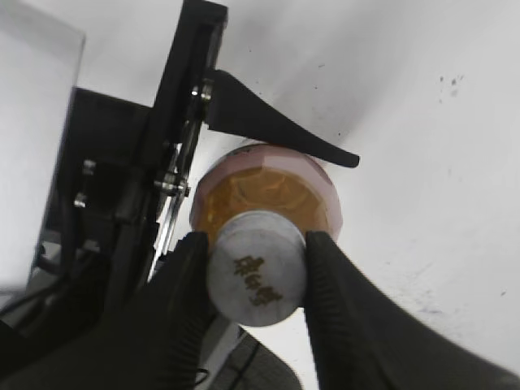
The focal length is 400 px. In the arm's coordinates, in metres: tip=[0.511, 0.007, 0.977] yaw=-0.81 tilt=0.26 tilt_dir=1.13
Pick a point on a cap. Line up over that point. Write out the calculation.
Cap: at (256, 269)
Where the gripper would land: (258, 263)
Error right in the picture ≈ 0.001 m
Error up in the picture ≈ 0.005 m
Picture right, in the arm's axes = (cos(yaw), sin(yaw)) = (cos(-0.81), sin(-0.81)) = (0.689, -0.724)
Picture up, in the arm's axes = (-sin(yaw), cos(yaw)) = (0.724, 0.689)
Move = error right × picture right + error up × picture up = 0.001 × (0.689, -0.724) + 0.005 × (0.724, 0.689) = (0.004, 0.003) m
Target = tip + move = (0.511, 0.007) + (0.004, 0.003) = (0.515, 0.010) m
Length of the move = √(0.004² + 0.003²) = 0.005 m
Lined up already (within 0.02 m)? 0.005 < 0.02, so yes
